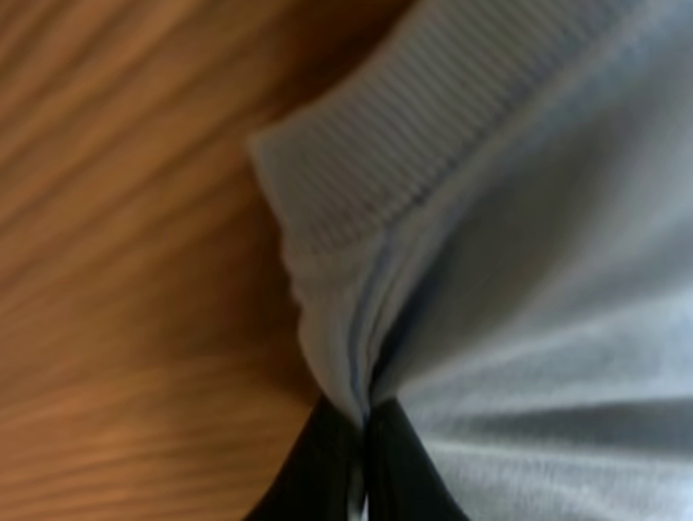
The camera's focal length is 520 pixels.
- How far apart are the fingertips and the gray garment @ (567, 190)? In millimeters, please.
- about 55mm
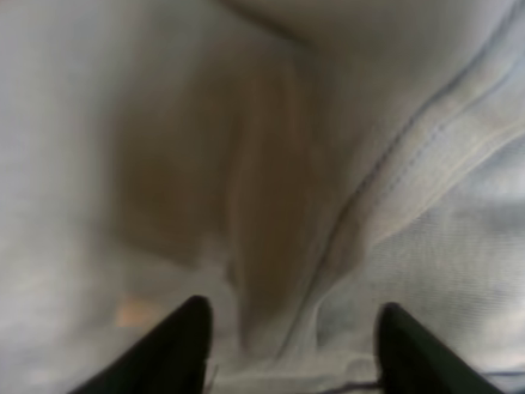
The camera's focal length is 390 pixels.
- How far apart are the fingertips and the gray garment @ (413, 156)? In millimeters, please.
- about 50mm
